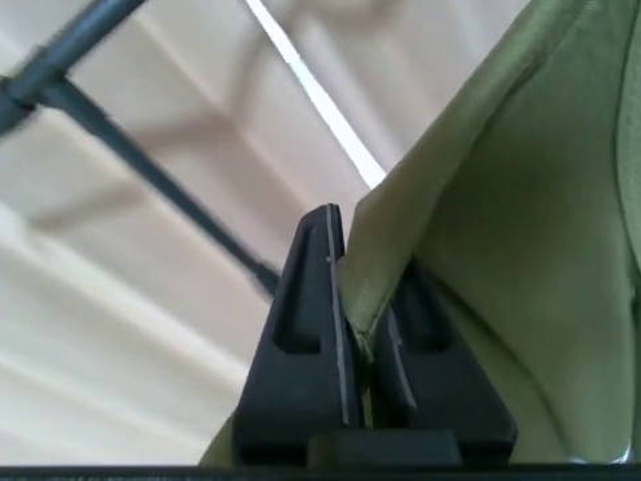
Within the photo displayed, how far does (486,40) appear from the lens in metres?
0.530

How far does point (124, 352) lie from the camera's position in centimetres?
72.9

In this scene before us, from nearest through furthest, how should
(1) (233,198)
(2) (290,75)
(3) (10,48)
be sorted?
(3) (10,48) → (2) (290,75) → (1) (233,198)

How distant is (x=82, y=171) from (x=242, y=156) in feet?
0.678

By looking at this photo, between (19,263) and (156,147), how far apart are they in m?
0.268

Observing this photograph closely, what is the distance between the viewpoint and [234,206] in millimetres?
617

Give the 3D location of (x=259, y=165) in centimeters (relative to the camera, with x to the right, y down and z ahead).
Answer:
(-8.8, -11.0, 62.8)

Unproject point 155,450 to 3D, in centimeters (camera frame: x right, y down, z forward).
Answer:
(-35.1, 44.8, 90.9)

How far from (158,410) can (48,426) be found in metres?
0.193

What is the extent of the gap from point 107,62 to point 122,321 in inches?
16.02

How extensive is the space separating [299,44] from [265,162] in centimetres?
20.0

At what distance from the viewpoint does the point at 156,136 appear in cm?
52.5

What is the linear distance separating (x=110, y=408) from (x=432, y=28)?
81.4 centimetres

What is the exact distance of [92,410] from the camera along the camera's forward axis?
2.547 feet

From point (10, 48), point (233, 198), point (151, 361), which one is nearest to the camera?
point (10, 48)

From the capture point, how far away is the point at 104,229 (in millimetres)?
581

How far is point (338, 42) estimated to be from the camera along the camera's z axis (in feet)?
1.541

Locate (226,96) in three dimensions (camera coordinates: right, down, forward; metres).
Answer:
(-0.120, -0.184, 0.550)

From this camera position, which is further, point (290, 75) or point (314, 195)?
point (314, 195)

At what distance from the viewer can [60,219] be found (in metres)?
0.545

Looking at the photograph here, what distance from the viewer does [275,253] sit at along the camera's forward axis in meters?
0.687

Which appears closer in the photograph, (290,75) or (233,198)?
(290,75)
